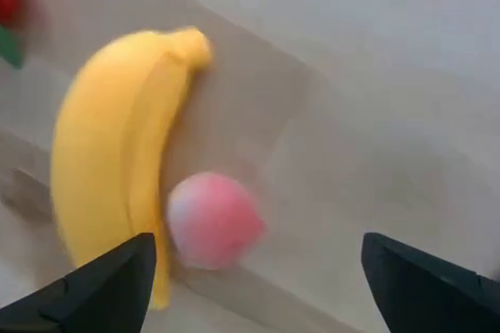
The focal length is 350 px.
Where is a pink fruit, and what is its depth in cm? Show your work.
Pixel: (214, 221)
Edges: (195, 175), (231, 265)
Apparent size = sqrt((231 - 195)^2 + (265 - 175)^2) = 97 px
Real size ≈ 3.2 cm
Distance = focal length * real size / apparent size = 350 * 3.2 / 97 = 11.5 cm
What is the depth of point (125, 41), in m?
0.10
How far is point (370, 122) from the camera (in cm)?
11.8
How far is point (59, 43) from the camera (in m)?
0.13
